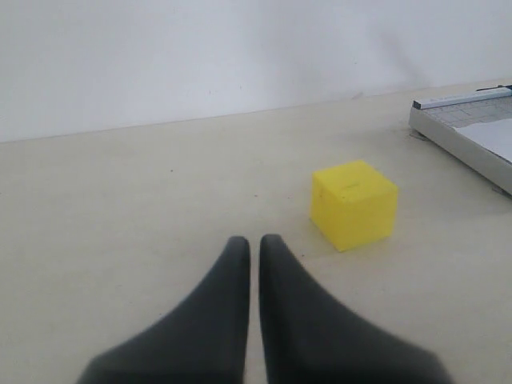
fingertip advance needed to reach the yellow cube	0.226 m
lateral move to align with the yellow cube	right: 0.102 m
